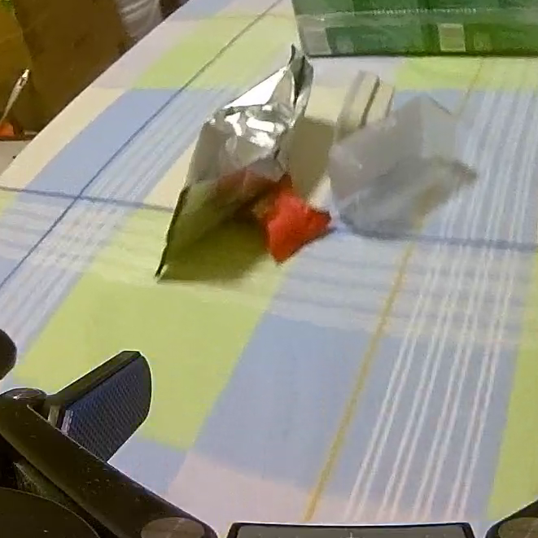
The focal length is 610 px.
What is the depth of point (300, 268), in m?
0.373
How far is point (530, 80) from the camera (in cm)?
49.4
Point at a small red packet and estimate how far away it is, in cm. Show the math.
Location: (290, 223)
Endpoints: (264, 195), (307, 242)
Size in the image = sqrt((307 - 264)^2 + (242 - 195)^2) = 64 px
Real size: about 4.3 cm
Distance = focal length * real size / size in the image = 610 * 4.3 / 64 = 41.0 cm
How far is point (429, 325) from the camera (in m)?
0.322
